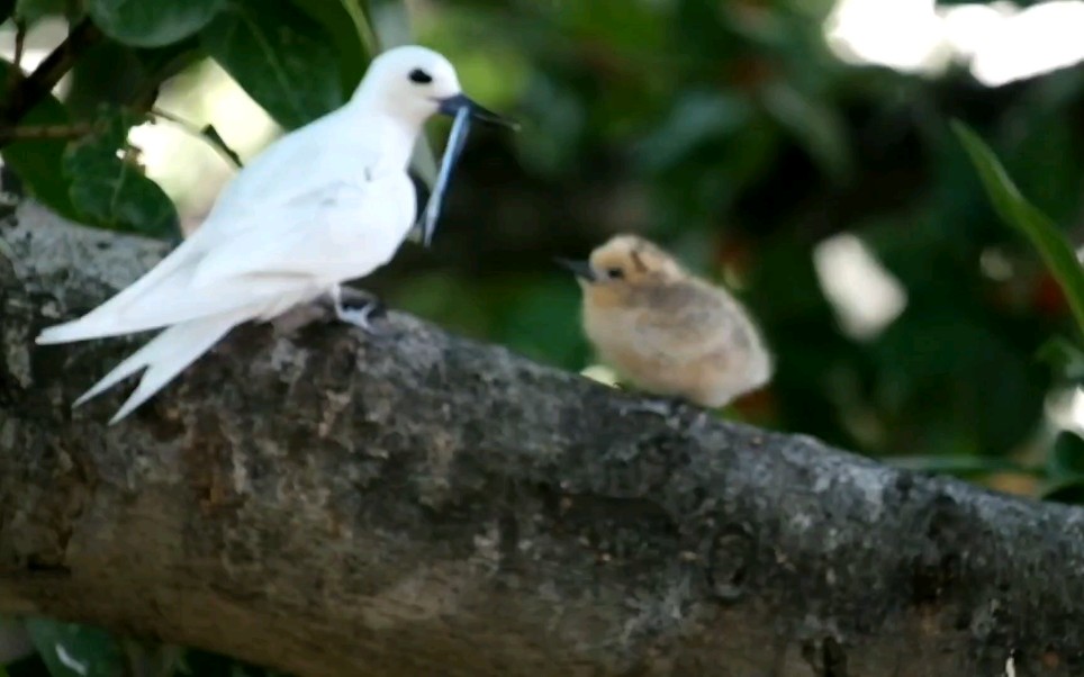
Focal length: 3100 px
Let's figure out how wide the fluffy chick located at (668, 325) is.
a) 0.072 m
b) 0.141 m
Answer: a
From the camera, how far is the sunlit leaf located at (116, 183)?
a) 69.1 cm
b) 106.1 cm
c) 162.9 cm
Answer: c
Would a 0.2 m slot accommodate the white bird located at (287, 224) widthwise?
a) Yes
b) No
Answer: a
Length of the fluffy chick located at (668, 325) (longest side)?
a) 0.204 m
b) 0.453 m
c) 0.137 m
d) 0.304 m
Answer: c
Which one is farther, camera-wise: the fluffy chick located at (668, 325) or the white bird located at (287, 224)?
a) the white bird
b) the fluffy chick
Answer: b
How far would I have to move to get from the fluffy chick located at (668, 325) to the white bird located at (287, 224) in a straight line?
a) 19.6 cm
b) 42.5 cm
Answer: b
